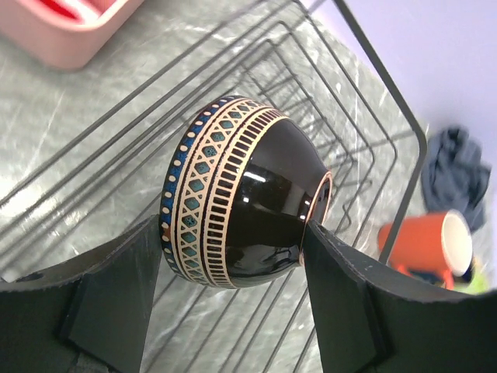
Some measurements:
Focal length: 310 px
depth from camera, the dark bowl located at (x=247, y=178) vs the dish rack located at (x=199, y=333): closer
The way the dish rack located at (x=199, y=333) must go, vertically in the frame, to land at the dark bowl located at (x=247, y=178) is up.
